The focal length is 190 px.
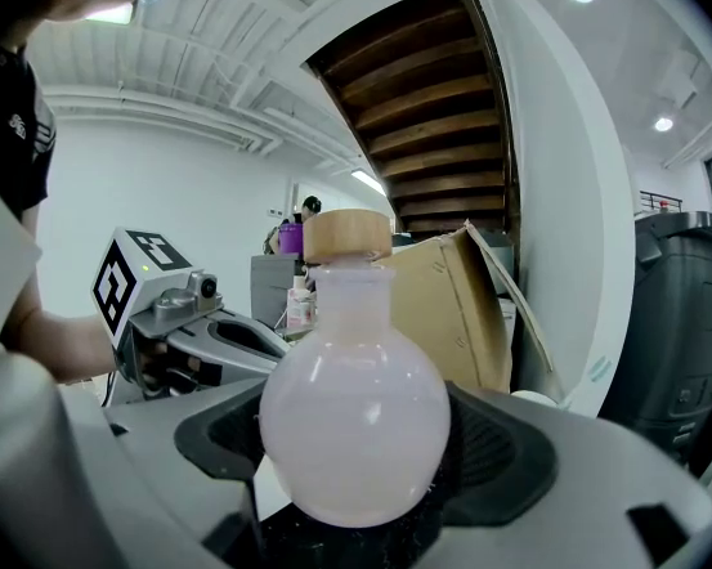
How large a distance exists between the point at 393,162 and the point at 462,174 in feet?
2.312

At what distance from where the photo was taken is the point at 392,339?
8.5 centimetres

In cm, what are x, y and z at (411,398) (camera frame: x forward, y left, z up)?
(7.1, -2.2, -4.7)

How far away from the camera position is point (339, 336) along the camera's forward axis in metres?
0.081

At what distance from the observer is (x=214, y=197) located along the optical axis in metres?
1.853

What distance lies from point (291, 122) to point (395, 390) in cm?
243.7

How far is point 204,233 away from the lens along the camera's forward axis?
1.841m

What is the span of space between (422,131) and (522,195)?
114.5cm

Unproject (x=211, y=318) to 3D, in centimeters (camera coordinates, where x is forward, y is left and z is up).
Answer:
(15.1, 13.0, -3.0)

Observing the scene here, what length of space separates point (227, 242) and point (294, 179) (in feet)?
4.227

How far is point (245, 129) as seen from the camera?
164.1 cm

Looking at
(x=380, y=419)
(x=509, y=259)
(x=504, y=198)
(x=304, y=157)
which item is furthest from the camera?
(x=304, y=157)

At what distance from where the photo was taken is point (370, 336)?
0.081 metres

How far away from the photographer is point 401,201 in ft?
7.296

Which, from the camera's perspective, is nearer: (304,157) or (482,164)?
(482,164)

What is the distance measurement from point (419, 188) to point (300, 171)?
1.755 m

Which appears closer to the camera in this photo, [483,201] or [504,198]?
[504,198]

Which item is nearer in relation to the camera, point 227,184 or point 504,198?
point 504,198

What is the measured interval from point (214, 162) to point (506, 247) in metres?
2.976

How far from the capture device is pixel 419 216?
2280 mm

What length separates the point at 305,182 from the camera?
8.792 feet

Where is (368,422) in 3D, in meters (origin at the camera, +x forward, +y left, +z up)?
(0.065, -0.005, -0.053)

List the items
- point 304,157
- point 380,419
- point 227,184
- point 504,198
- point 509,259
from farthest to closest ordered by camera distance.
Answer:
point 304,157
point 227,184
point 504,198
point 509,259
point 380,419
